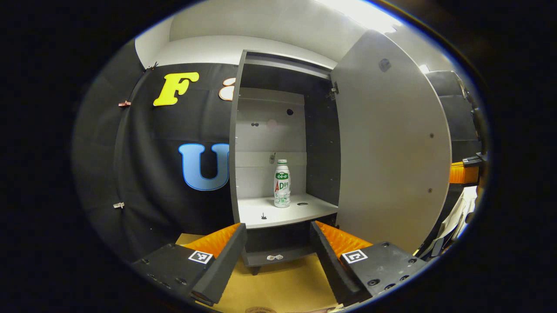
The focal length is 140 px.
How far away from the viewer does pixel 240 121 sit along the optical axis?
623mm

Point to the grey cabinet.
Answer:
(237, 143)

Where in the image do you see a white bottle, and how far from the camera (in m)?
(282, 183), 0.514 m

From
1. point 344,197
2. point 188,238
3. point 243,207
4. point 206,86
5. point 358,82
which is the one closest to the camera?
point 358,82

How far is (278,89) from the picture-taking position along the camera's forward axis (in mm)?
641

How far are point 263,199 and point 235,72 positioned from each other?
951 mm

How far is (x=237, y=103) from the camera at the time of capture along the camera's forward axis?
322 mm

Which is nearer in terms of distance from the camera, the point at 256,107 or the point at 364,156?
the point at 364,156

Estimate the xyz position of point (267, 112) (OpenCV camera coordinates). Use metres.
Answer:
(-0.043, -0.263, 0.660)

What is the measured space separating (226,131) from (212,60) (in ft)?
2.452

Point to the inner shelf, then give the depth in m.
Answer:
(261,208), 0.493 m

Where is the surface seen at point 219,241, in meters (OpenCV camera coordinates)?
(-0.053, 0.087, 0.100)

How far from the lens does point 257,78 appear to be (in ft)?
1.660

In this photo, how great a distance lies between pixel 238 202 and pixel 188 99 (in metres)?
0.755

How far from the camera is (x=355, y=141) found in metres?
0.385

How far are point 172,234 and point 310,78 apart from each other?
126.8cm

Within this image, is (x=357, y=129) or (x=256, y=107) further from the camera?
(x=256, y=107)

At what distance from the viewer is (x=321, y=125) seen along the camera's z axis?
0.573 meters

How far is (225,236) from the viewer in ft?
0.367

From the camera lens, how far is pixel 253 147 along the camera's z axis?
2.101 ft
